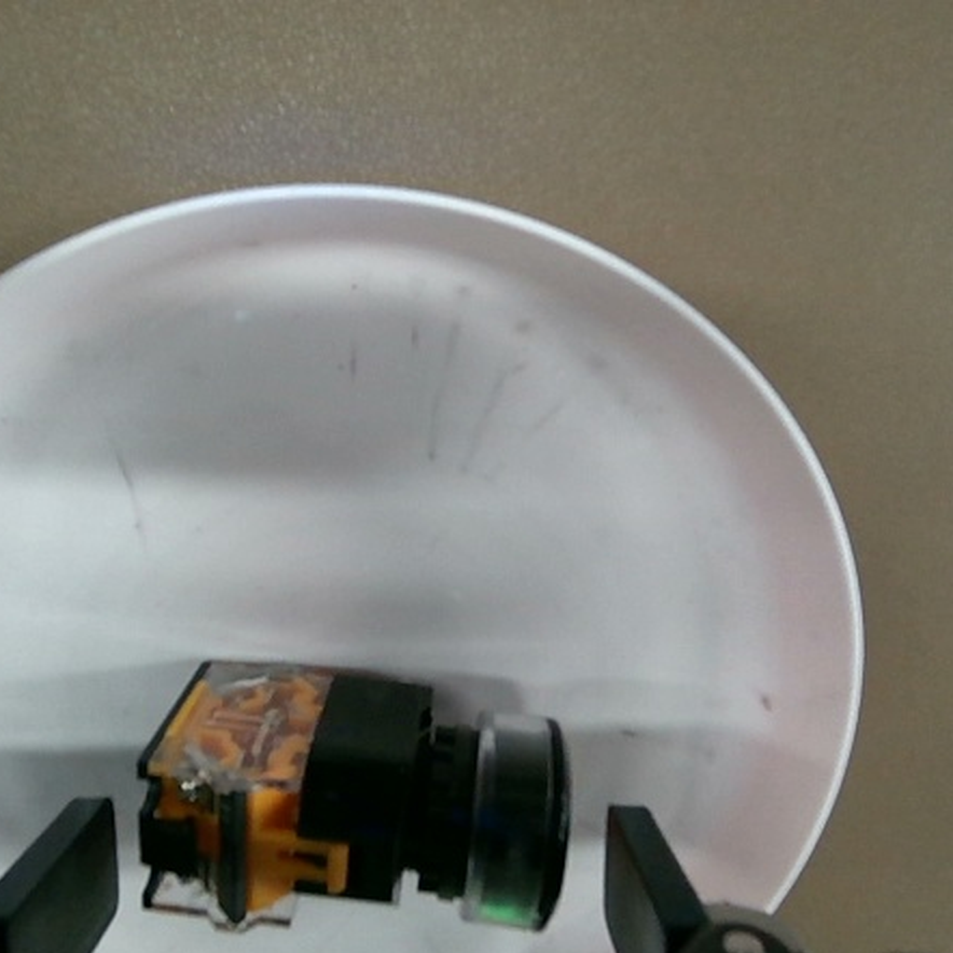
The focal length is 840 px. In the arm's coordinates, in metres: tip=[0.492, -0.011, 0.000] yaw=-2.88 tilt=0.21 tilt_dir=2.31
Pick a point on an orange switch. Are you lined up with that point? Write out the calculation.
Orange switch: at (335, 809)
Spot straight below the gripper: (367, 809)
Error right in the image ≈ -0.006 m
Error up in the image ≈ 0.025 m
Image right, in the arm's axes = (cos(yaw), sin(yaw)) = (cos(-2.88), sin(-2.88)) = (-0.966, -0.259)
Image up, in the arm's axes = (-sin(yaw), cos(yaw)) = (0.259, -0.966)
Move = error right × image right + error up × image up = -0.006 × (-0.966, -0.259) + 0.025 × (0.259, -0.966) = (0.012, -0.023) m
Target = tip + move = (0.492, -0.011) + (0.012, -0.023) = (0.504, -0.034) m
Length of the move = √(0.012² + (-0.023)²) = 0.026 m
Lined up (within 0.02 m)? 0.026 ≥ 0.02, so no
